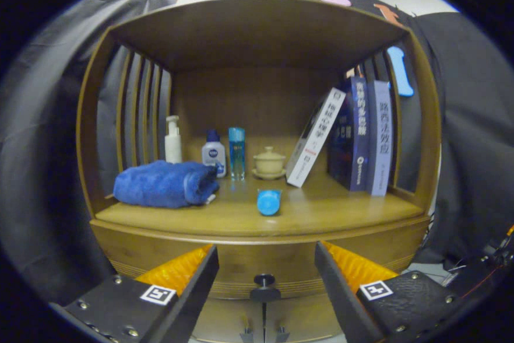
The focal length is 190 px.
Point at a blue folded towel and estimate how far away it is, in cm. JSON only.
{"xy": [163, 183], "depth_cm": 25.5}
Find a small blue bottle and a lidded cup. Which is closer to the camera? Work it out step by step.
Small blue bottle: at (268, 202), depth ≈ 25.6 cm
Lidded cup: at (268, 163), depth ≈ 44.0 cm
Comparison: 25.6 < 44.0
Closer to the camera: small blue bottle
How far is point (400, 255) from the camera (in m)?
0.22
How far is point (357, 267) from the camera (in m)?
0.10
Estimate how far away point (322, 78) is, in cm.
50.2
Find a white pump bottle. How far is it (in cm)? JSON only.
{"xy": [172, 140], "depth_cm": 42.1}
